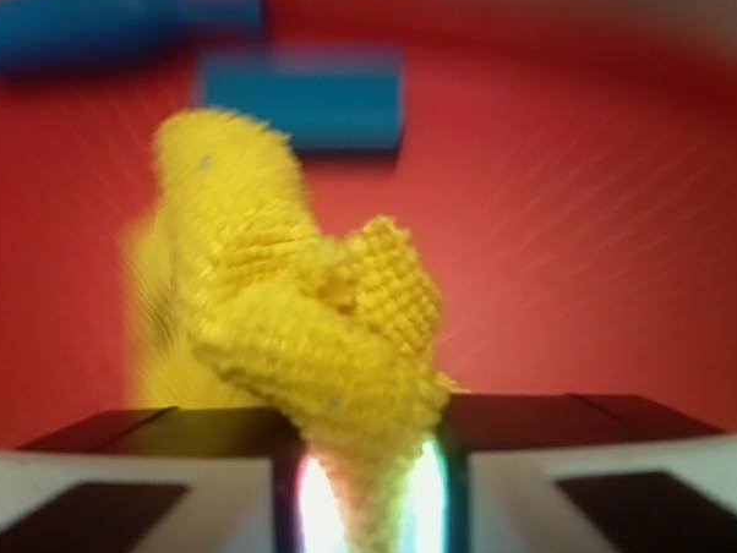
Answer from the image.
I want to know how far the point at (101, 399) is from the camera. 10.2 cm.
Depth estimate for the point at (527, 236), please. 11.4 cm.
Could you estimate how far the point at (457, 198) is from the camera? 11.7 cm.
